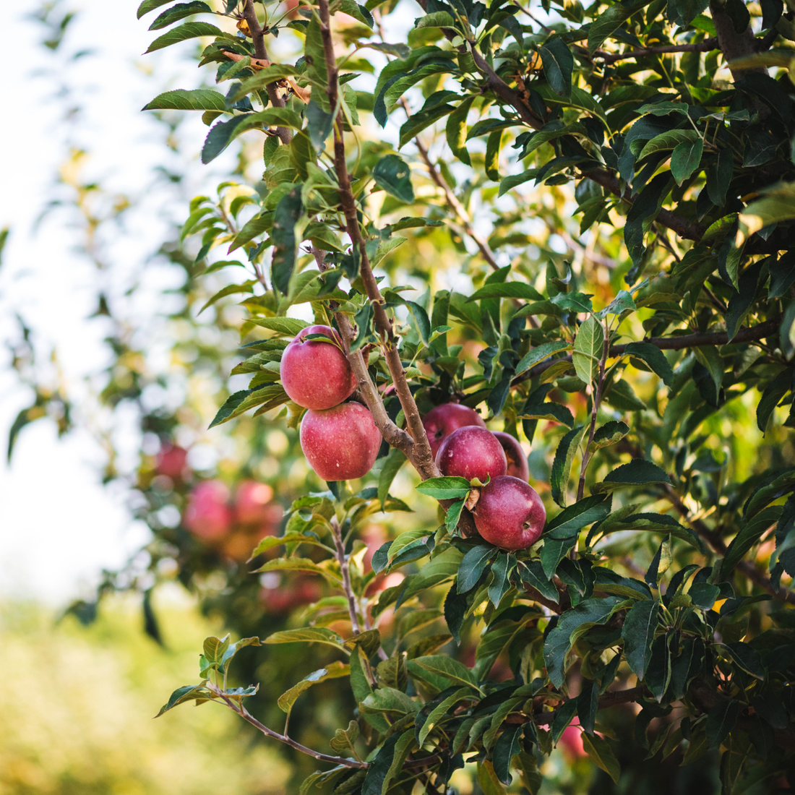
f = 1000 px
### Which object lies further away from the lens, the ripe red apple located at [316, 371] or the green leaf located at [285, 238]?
The ripe red apple

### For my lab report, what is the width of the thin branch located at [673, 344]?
Approx. 0.013 meters

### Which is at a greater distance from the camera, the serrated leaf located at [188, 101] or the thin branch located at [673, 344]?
The thin branch

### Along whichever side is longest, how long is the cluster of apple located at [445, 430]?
Approx. 0.302 meters

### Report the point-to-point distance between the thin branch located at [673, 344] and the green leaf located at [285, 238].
Approx. 0.473 meters

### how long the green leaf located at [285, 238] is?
Approx. 0.087 meters

